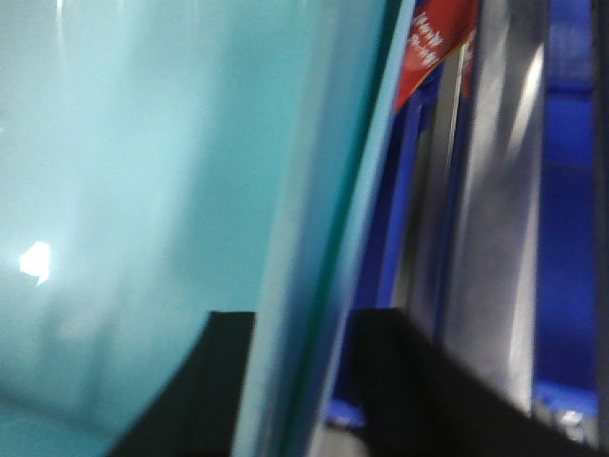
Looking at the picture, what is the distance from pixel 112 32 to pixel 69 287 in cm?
12.6

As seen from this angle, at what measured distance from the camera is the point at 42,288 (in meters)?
0.221

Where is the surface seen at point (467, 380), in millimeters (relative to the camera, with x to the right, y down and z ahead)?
(28, 28, 81)

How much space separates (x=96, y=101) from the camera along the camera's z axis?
23.1 centimetres

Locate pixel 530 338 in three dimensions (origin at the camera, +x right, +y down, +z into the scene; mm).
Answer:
(86, 48, 182)

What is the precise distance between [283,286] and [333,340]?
0.019m

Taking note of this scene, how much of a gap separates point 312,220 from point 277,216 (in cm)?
13.1

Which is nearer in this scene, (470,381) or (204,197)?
(470,381)

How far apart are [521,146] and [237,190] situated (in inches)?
5.35

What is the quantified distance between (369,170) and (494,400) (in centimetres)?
4.9

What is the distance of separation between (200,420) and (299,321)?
0.025 metres

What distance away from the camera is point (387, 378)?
8.5cm

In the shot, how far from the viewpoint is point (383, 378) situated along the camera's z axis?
0.281 ft

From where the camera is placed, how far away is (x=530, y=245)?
7.97 inches

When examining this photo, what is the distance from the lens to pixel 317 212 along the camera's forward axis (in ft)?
0.313

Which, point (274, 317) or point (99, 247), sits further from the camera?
point (99, 247)

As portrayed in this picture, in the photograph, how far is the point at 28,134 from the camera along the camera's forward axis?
0.229 meters

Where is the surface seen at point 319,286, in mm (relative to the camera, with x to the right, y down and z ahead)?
(3, 14, 93)

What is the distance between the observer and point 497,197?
214mm

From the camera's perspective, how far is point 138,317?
0.718ft

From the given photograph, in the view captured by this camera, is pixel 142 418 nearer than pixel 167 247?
Yes
